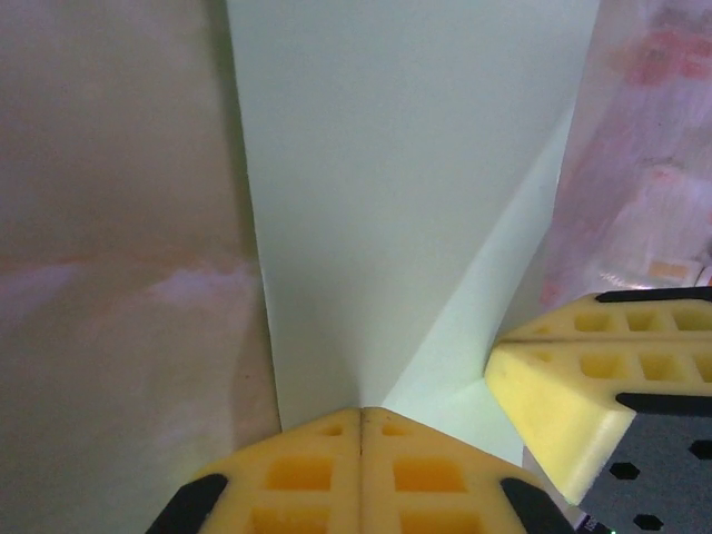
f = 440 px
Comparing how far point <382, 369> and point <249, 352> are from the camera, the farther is point <382, 369>.
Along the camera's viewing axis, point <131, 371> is six centimetres out.
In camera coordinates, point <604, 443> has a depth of ten centimetres.
